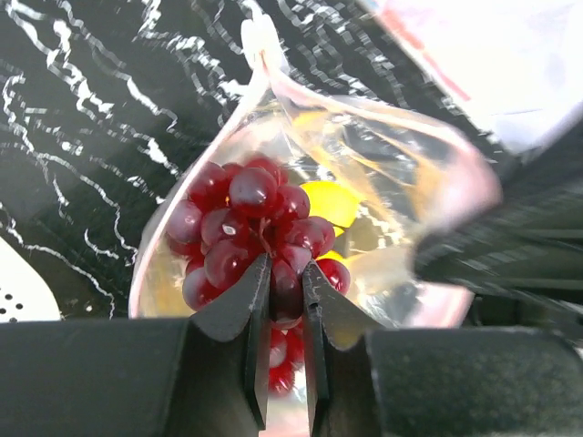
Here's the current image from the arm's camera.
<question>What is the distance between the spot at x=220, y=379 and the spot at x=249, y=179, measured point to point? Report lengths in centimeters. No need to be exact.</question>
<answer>11cm</answer>
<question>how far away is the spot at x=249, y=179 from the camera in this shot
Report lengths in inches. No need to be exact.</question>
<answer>6in</answer>
